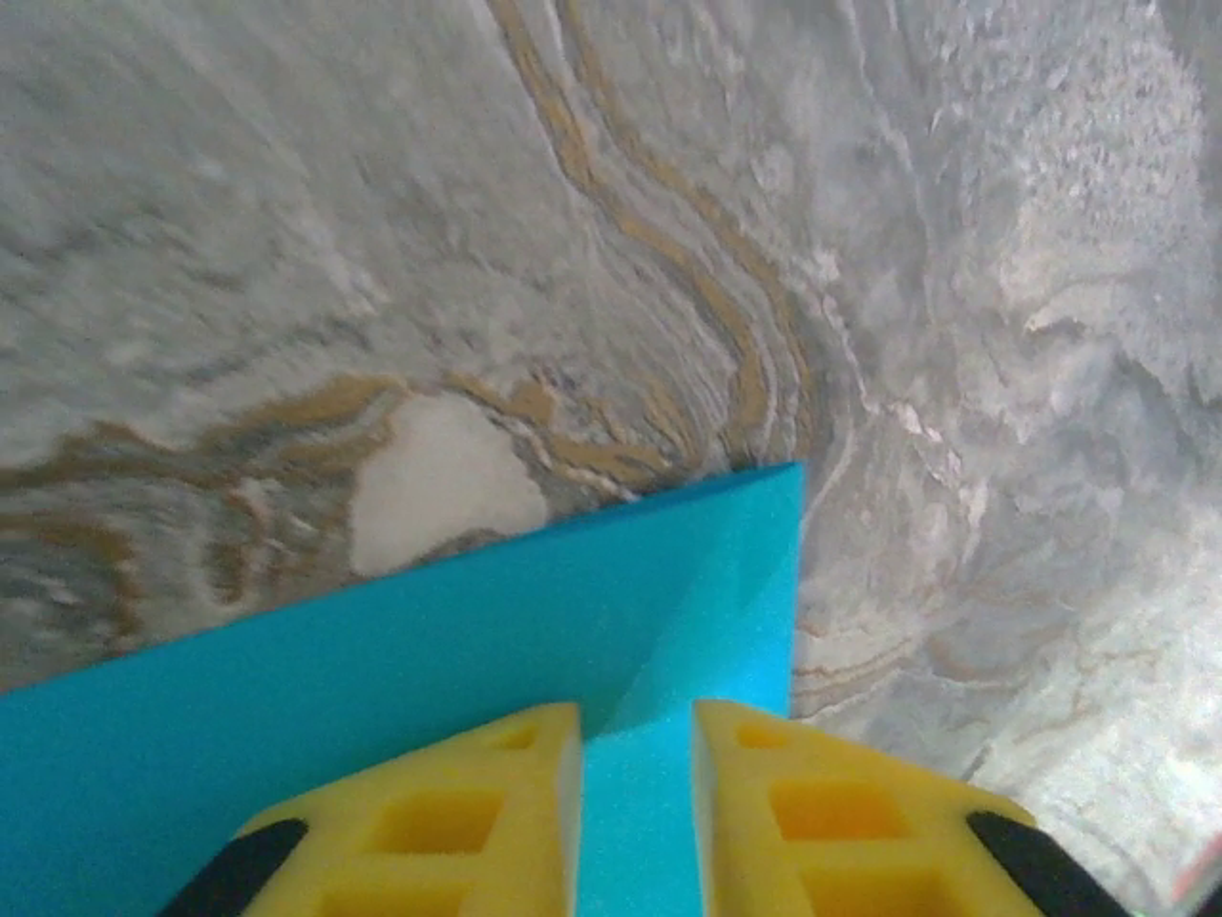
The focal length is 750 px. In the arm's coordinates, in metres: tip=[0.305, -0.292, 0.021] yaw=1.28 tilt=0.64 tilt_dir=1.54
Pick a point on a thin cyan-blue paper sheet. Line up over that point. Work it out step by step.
Thin cyan-blue paper sheet: pixel (638, 610)
Spot straight below the gripper: (610, 723)
Error right in the image: about 0.004 m
Error up in the image: about 0.016 m
Image right, in the arm's axes = (cos(yaw), sin(yaw)) = (cos(1.28), sin(1.28)) = (0.287, 0.958)
Image up, in the arm's axes = (-sin(yaw), cos(yaw)) = (-0.958, 0.287)
Move = error right * image right + error up * image up = 0.004 * (0.287, 0.958) + 0.016 * (-0.958, 0.287) = (-0.014, 0.008) m
Goal = tip + move = (0.305, -0.292) + (-0.014, 0.008) = (0.291, -0.284) m
Length of the move = sqrt((-0.014)^2 + 0.008^2) = 0.016 m
Lined up to begin with (within 0.02 m)? 0.016 < 0.02, so yes
